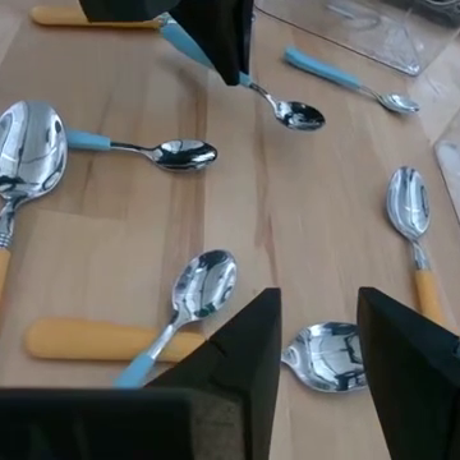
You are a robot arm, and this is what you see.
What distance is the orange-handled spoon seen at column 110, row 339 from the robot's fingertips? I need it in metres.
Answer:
0.134
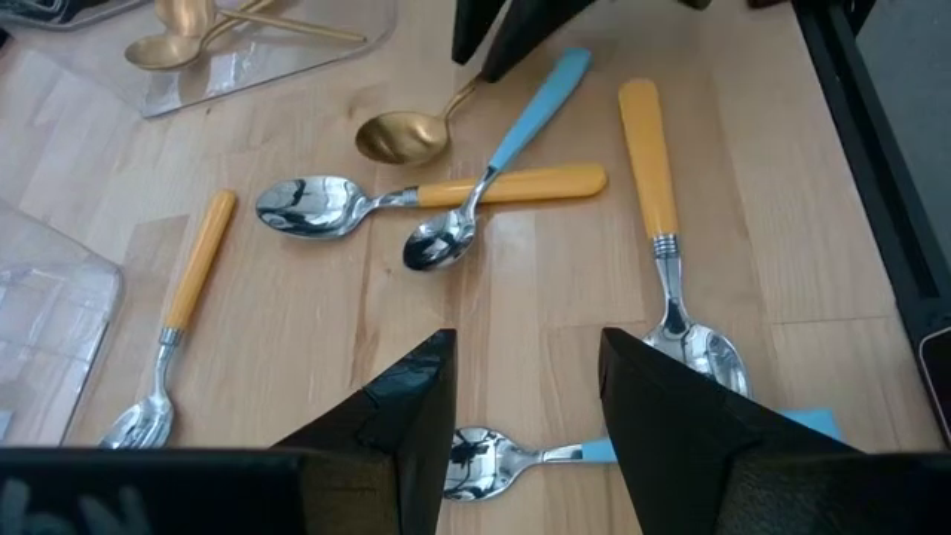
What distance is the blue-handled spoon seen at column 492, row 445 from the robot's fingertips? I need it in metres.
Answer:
0.102
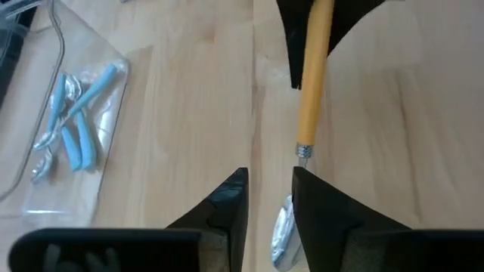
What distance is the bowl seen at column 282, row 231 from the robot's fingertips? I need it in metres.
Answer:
0.099
